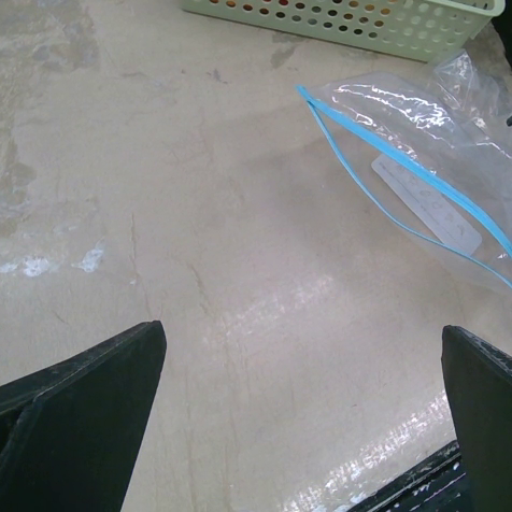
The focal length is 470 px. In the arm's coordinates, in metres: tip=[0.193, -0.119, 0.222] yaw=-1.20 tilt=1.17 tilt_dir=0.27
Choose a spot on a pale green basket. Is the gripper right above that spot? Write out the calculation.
Pale green basket: at (411, 27)
Spot straight below the gripper: (243, 374)
Error right in the image ≈ 0.130 m
Error up in the image ≈ 0.310 m
Image right, in the arm's axes = (cos(yaw), sin(yaw)) = (cos(-1.20), sin(-1.20)) = (0.362, -0.932)
Image up, in the arm's axes = (-sin(yaw), cos(yaw)) = (0.932, 0.362)
Move = error right * image right + error up * image up = 0.130 * (0.362, -0.932) + 0.310 * (0.932, 0.362) = (0.336, -0.009) m
New position = tip + move = (0.193, -0.119) + (0.336, -0.009) = (0.529, -0.128) m
Distance to move = sqrt(0.336^2 + (-0.009)^2) = 0.336 m
Lined up (within 0.02 m)? 0.336 >= 0.02, so no
